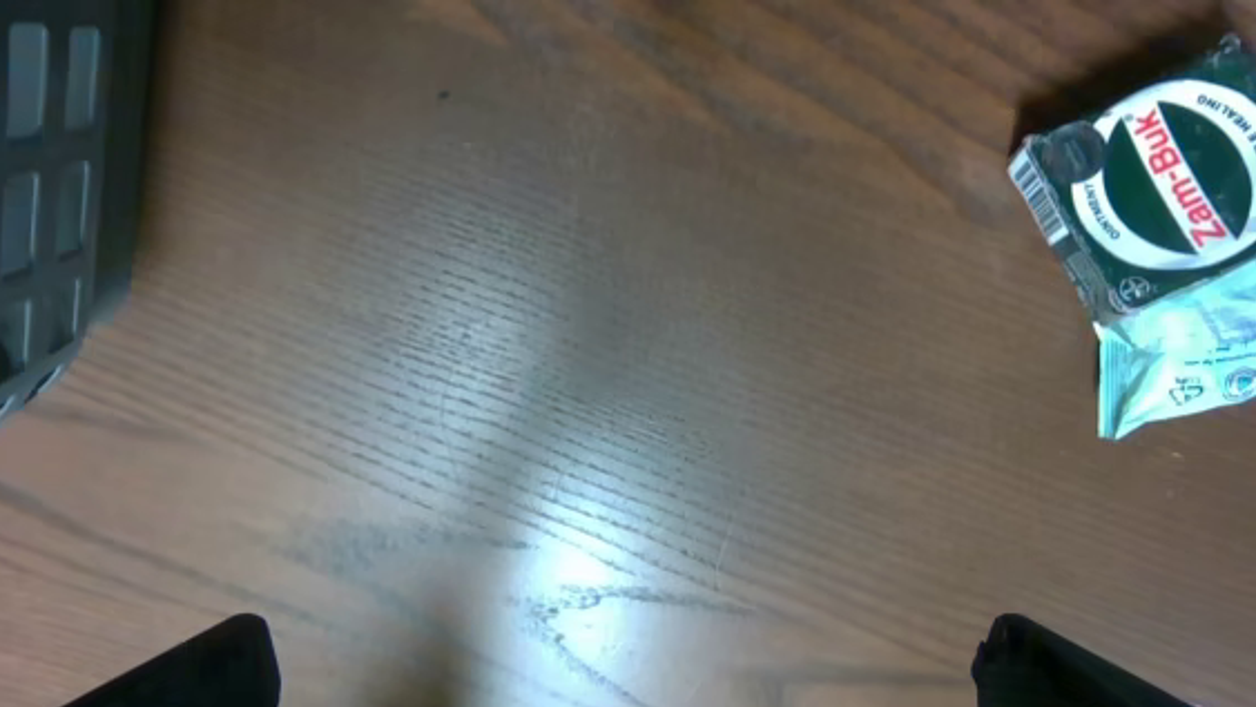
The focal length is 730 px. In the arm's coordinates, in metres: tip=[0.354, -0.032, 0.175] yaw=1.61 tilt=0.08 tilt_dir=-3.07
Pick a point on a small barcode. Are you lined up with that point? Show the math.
Small barcode: at (1027, 177)
Going straight down, the gripper lands at: (618, 311)
Error right in the picture ≈ 0.130 m
Error up in the picture ≈ 0.051 m
Picture right, in the arm's axes = (cos(yaw), sin(yaw)) = (cos(1.61), sin(1.61)) = (-0.039, 0.999)
Picture up, in the arm's axes = (-sin(yaw), cos(yaw)) = (-0.999, -0.039)
Move = error right × picture right + error up × picture up = 0.130 × (-0.039, 0.999) + 0.051 × (-0.999, -0.039) = (-0.056, 0.128) m
Target = tip + move = (0.354, -0.032) + (-0.056, 0.128) = (0.298, 0.096) m
Length of the move = √((-0.056)² + 0.128²) = 0.140 m
Lined up (within 0.02 m)? 0.140 ≥ 0.02, so no
